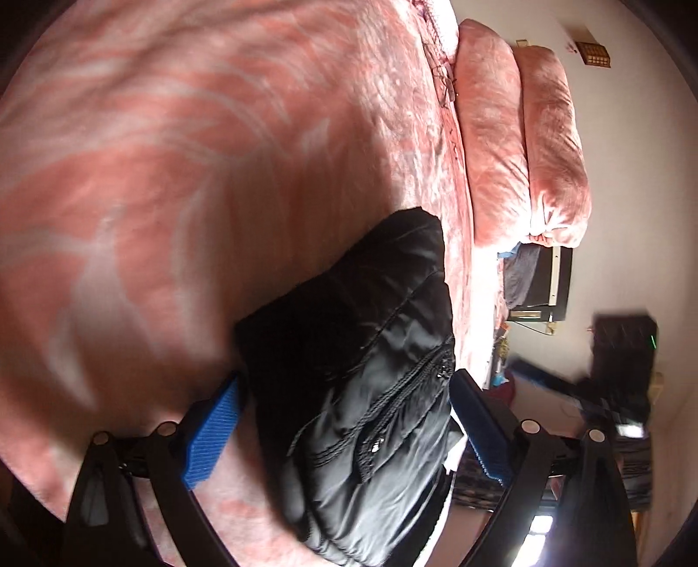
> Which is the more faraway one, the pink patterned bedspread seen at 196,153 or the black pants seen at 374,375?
The black pants is deeper.
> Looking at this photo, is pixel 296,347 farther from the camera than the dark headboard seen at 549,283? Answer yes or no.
No
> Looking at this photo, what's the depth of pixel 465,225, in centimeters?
Approximately 47.4 centimeters.
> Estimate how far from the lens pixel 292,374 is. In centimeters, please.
About 10.2 centimeters from the camera.
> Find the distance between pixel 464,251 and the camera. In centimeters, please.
It's 46.0 centimeters away.
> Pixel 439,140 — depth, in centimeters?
Roughly 33.4 centimeters.
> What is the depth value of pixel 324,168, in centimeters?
Its depth is about 13.7 centimeters.
